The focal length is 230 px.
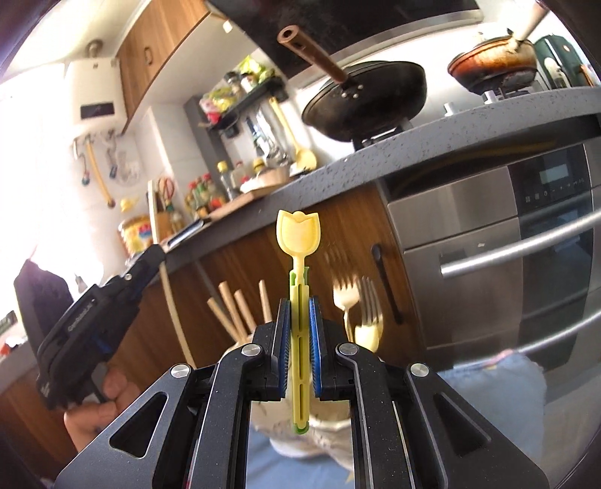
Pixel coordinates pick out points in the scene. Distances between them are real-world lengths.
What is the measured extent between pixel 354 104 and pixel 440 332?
47.9 centimetres

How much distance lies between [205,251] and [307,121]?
0.404 metres

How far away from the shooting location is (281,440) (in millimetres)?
179

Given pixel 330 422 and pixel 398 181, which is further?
pixel 398 181

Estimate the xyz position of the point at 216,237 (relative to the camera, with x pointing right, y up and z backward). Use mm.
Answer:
(-178, 24, -462)

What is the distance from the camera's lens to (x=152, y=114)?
2.689 ft

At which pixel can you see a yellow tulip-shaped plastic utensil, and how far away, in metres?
[298,234], 0.125 metres

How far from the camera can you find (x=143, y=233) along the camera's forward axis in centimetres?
78.9

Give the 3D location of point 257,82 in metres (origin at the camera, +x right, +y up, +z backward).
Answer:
(-0.180, 0.681, -0.761)

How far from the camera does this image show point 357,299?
20.0 centimetres

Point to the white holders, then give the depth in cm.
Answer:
(326, 429), 12.9 cm

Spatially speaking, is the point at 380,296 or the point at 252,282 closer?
the point at 380,296

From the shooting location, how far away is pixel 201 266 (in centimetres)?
56.7

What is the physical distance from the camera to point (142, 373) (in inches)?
14.23

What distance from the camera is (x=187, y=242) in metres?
0.509

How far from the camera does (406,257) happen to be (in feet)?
1.083

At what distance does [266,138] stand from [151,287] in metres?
0.748

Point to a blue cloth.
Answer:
(495,387)

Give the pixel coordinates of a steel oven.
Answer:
(506,256)

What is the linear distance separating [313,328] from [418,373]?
0.157ft

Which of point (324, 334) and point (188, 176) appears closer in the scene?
point (324, 334)
